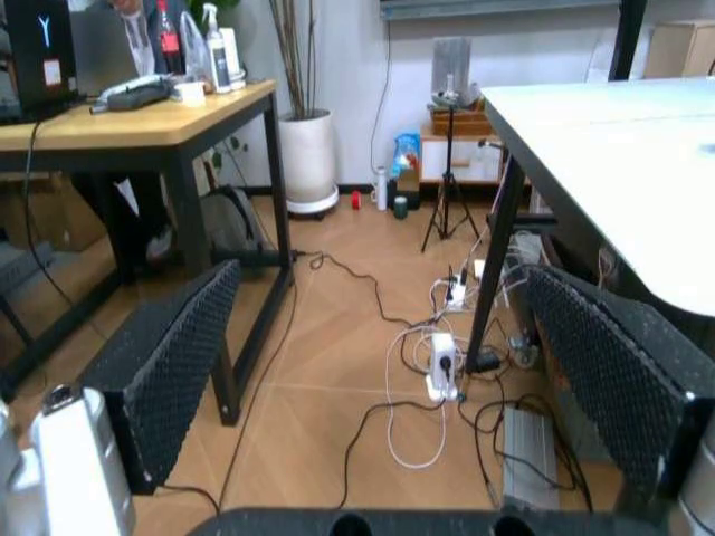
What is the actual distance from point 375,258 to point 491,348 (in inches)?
30.44

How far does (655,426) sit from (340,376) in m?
1.301

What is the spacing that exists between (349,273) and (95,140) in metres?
1.191

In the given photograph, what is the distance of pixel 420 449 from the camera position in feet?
3.610

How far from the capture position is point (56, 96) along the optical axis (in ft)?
3.794

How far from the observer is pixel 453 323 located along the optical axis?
1525mm

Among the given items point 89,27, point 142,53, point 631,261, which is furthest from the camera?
point 142,53

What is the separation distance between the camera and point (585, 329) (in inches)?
3.75

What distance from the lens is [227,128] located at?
113.2 cm

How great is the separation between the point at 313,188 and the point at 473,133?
1.000 m

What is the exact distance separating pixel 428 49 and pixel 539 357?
1.661 metres

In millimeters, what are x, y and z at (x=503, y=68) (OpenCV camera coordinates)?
(942, -959, 2305)

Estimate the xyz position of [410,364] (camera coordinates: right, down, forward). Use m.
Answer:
(0.207, 0.270, 1.365)

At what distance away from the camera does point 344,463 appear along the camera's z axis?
1.076 m

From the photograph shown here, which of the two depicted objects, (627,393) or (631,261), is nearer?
(627,393)

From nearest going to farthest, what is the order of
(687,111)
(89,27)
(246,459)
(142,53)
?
(687,111) → (246,459) → (89,27) → (142,53)

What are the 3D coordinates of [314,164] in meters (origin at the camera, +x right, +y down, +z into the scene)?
(-0.255, -0.484, 2.244)

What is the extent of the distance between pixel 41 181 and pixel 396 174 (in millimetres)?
2112

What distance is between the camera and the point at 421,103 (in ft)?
8.011

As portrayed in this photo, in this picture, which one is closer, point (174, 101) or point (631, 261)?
point (631, 261)

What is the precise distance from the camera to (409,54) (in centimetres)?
234.6

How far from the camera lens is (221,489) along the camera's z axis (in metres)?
1.036
